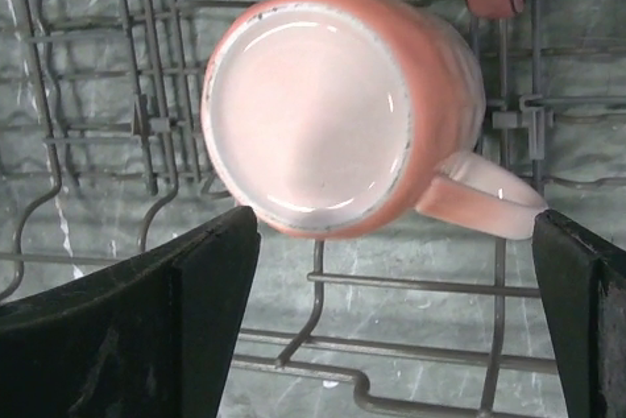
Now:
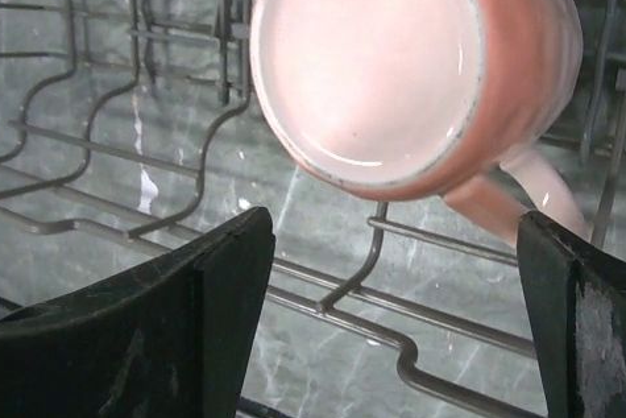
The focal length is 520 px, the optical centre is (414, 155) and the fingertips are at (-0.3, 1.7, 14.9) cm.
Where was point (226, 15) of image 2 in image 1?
[142, 112]
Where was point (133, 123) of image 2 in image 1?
[59, 224]
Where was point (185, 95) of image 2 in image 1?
[109, 190]
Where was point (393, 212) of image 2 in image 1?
[327, 264]
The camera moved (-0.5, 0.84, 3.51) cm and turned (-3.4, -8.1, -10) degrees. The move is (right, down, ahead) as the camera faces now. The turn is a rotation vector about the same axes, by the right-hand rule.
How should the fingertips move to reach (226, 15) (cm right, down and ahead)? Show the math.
Match in image 1: (142, 112)
Lens distortion: small
Corrected for the turn = (142, 112) rotated by (3.4, 8.1, 10) degrees = (241, 46)
Shift in y = 46 − 15 = 31 px
Pixels from centre = 46 − 155 = -109 px
Depth = (focal length × move down − pixels from centre × move ahead) ÷ shift = (520 × 0.84 − (-109) × 3.51) ÷ 31 = (436.8 − (-382.59)) ÷ 31 = 819.39 ÷ 31 = 26.4 cm
Right of the camera = (x − centre x) × depth ÷ focal length = (226 − 414) × 26.4 ÷ 520 = -9.5 cm
Down from the camera = (y − centre y) × depth ÷ focal length = (15 − 155) × 26.4 ÷ 520 = -7.1 cm
Offset = (right, down, depth) − fingertips = (-9.5, -7.1, 26.4) − (-0.3, 1.7, 14.9) = (-9.2, -8.8, 11.5) cm
Between the fingers? no
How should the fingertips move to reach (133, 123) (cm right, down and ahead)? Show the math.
Match in image 1: (59, 224)
Lens distortion: small, but the parallax is too slight for a reliable depth
Depth ≈ 32.5 cm
Right of the camera ≈ -17.7 cm
Down from the camera ≈ -2.1 cm
Offset = (right, down, depth) − fingertips = (-17.7, -2.1, 32.5) − (-0.3, 1.7, 14.9) = (-17.4, -3.8, 17.6) cm
Between the fingers? no
